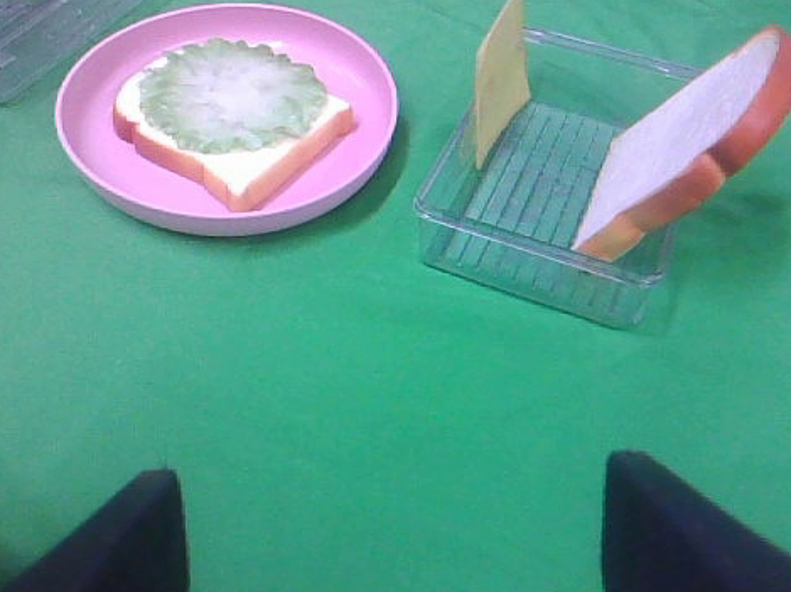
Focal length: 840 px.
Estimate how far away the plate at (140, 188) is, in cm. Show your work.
True size ≈ 20.0 cm
Opposite edges: (56, 119), (395, 119)
Size in pixels = 395 - 56 = 339 px
Distance from the camera = focal length * true size / size in pixels = 840 * 20.0 / 339 = 49.6 cm
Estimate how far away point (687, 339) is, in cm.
45.0
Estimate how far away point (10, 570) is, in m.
0.37
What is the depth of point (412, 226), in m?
0.49
